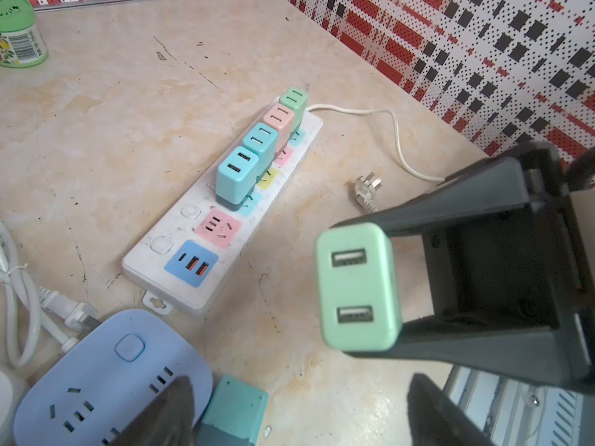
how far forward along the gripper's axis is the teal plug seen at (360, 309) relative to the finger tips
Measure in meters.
0.012 m
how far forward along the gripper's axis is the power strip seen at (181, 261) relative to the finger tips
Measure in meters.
0.152 m
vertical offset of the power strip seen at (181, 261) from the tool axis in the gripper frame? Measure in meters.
0.048 m down
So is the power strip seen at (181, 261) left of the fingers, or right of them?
Left
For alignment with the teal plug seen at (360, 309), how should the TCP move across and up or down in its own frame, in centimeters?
2.1 cm to the right, 2.3 cm up
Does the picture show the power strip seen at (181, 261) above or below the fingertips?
Above
